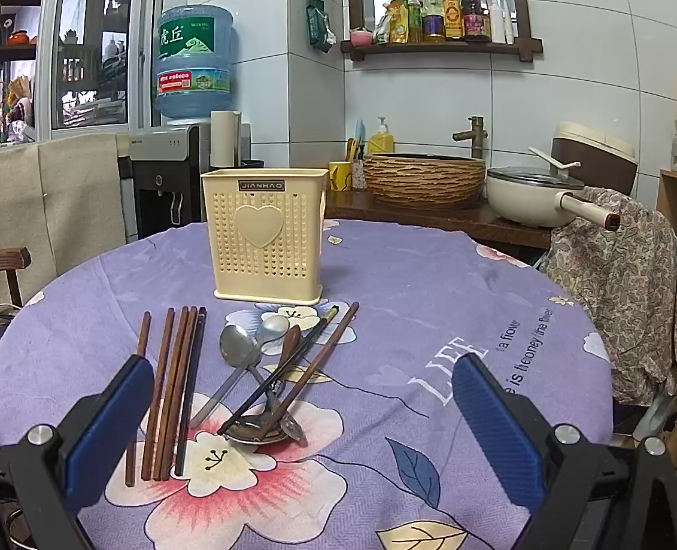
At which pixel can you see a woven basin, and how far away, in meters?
(424,178), 0.949 meters

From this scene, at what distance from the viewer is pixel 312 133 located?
123.1 centimetres

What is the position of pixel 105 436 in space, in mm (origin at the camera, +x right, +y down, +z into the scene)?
(-54, 40, 68)

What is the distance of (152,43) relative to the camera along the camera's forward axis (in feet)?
3.45

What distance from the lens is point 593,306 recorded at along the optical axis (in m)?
0.74

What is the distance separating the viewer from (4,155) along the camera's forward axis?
682mm

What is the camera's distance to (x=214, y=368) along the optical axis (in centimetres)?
31.4

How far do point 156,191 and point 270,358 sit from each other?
1037 millimetres

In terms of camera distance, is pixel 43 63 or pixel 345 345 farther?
pixel 43 63

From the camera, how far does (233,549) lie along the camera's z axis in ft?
0.49

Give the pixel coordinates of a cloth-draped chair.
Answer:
(618,282)

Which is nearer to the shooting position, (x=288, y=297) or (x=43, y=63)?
(x=288, y=297)

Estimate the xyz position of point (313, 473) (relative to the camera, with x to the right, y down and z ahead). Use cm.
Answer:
(-1.3, 12.5, 20.8)

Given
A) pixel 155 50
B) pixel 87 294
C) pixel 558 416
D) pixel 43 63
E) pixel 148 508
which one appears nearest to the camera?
pixel 148 508

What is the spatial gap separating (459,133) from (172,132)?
92.2 centimetres

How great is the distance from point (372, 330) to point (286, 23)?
107.0 centimetres

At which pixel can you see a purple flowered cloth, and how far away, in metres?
(421,317), 0.409 metres

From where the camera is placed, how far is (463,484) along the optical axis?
196 millimetres

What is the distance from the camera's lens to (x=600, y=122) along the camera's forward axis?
3.240 feet

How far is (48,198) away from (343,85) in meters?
1.19

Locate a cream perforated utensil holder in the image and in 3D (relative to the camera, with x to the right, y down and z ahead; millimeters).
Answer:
[265, 233], at (-83, -48, 414)
